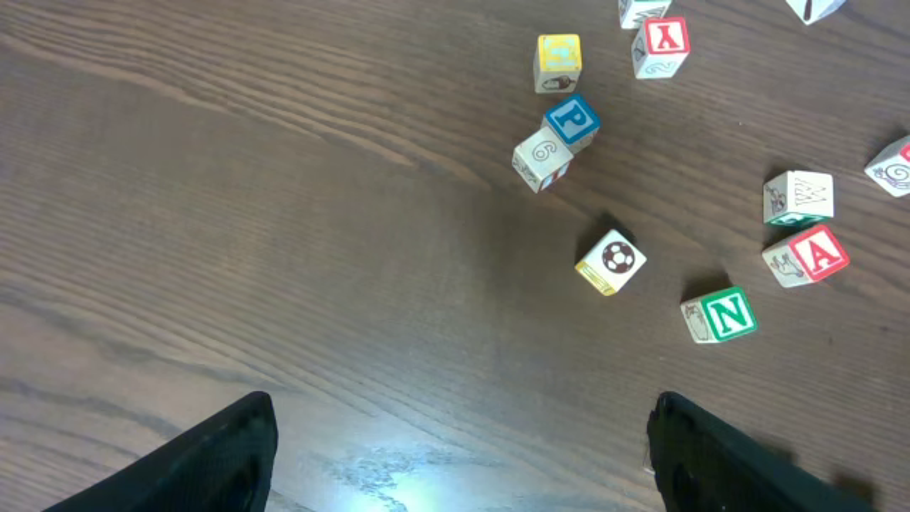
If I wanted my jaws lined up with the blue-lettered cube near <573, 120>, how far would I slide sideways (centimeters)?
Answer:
8.2 centimeters right
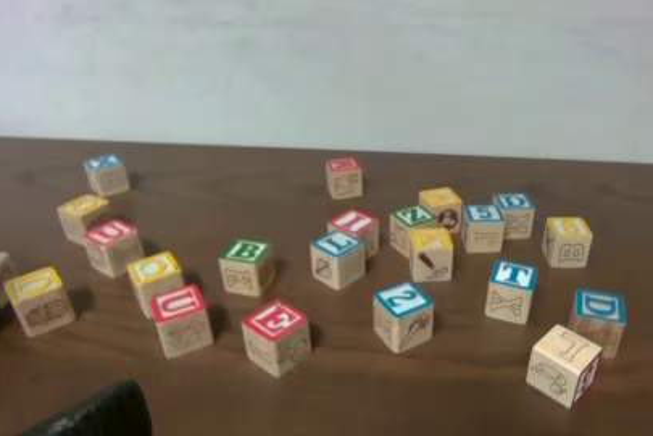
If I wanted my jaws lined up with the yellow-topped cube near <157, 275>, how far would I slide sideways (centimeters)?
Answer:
17.0 centimeters left
